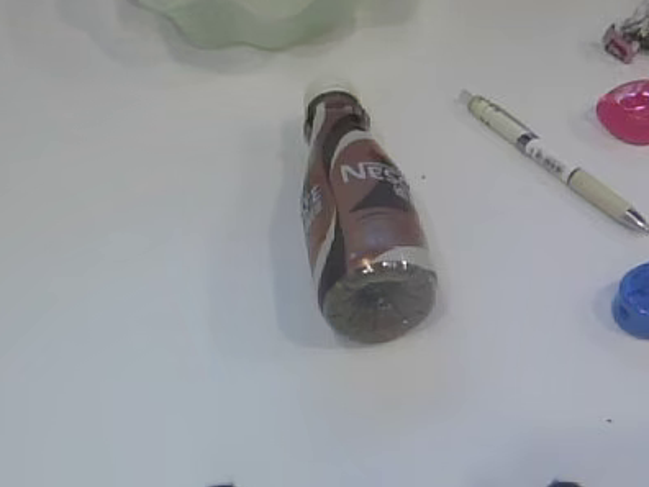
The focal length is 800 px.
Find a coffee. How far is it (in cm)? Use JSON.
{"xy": [361, 223], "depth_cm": 36.9}
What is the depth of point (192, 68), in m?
0.53
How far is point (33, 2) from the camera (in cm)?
56.7
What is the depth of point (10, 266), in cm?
43.0
